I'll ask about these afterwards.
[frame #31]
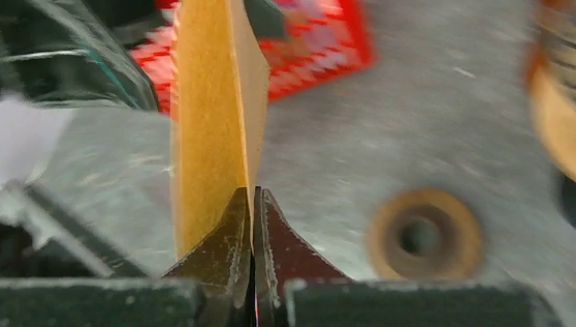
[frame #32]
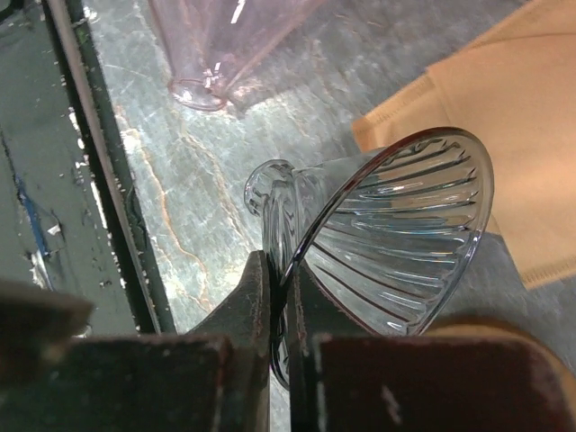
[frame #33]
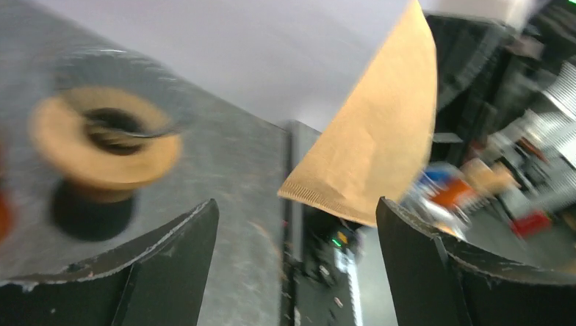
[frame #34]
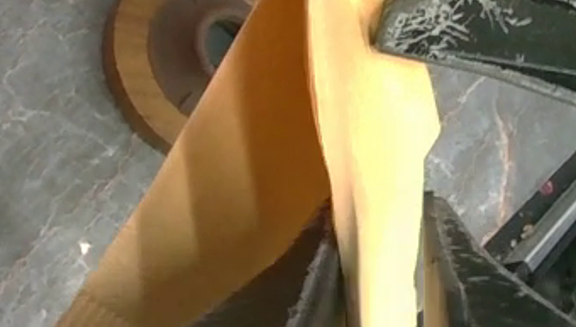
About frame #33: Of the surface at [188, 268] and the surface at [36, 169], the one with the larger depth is the surface at [36, 169].
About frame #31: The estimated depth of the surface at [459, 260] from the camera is 38.5 centimeters.
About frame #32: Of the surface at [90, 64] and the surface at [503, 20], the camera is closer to the surface at [503, 20].
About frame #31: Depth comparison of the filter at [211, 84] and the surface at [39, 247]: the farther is the surface at [39, 247].
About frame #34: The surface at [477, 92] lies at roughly 47.0 centimeters from the camera.
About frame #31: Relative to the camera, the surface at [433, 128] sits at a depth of 44.7 centimeters.
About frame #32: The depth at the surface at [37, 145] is 26.1 centimeters.
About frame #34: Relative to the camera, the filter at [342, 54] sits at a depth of 14.7 centimeters.
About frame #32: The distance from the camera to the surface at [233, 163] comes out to 22.4 centimeters.
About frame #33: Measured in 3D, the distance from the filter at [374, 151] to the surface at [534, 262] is 407.9 centimeters.
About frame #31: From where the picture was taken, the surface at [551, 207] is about 38.0 centimeters away.
